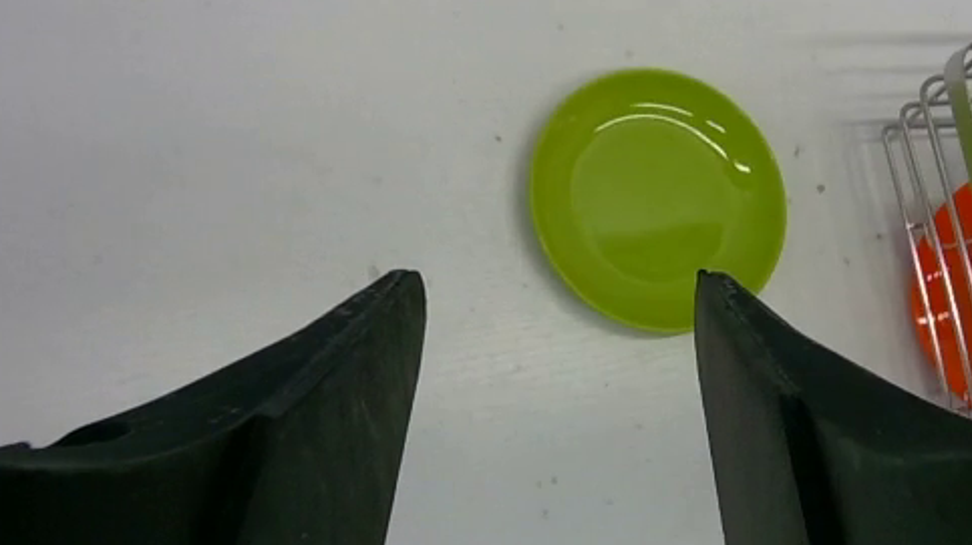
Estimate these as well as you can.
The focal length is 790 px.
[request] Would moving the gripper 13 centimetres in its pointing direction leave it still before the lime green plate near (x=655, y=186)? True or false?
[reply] True.
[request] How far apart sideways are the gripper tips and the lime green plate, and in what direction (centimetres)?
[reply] 4.4 right
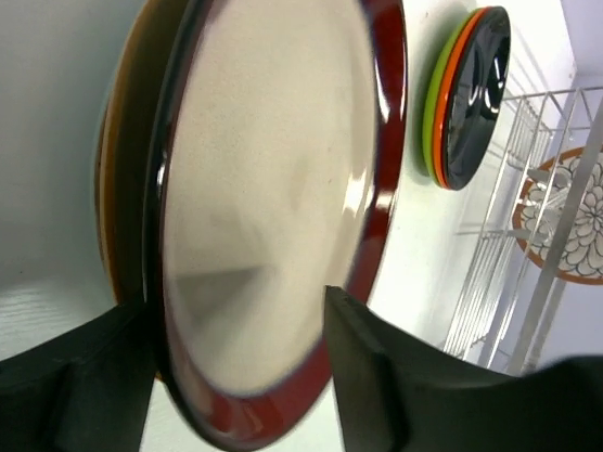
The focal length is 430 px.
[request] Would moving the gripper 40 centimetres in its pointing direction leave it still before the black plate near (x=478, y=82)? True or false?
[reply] False.
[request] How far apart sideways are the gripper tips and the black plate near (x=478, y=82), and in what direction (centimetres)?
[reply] 19.9 right
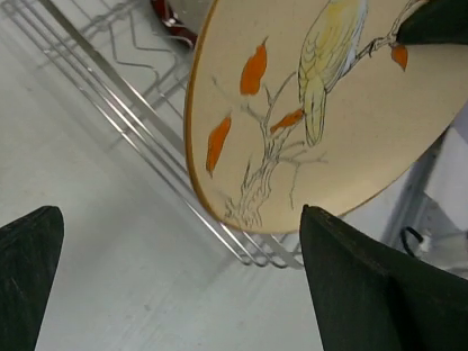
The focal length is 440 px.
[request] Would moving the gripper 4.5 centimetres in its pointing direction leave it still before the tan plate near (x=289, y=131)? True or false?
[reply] True.
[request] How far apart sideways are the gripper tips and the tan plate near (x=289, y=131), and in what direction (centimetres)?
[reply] 5.6 right
